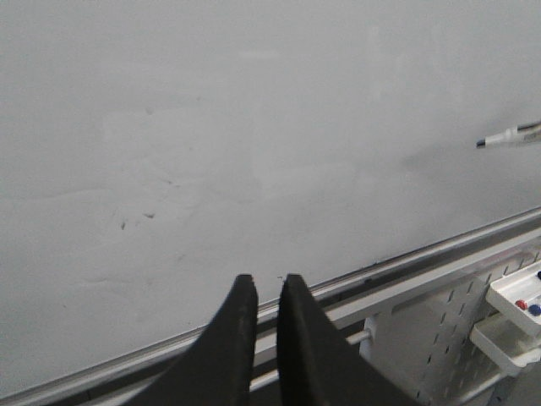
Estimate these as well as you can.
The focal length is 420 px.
left or right for the marker at column 525, row 134
=> right
Which way is the whiteboard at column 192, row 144 from the fingertips, left or right, and how far, in mm? No need to be exact. Digits only. Positive means right.
=> -49
I need the approach-axis distance from the fingertips to the marker at column 525, row 134. Report lengths in mm. No need to be exact. Digits only.
=> 202
how far forward must the claw go to be level with the whiteboard
Report lengths in mm. No need to be exact. Digits only.
=> 169
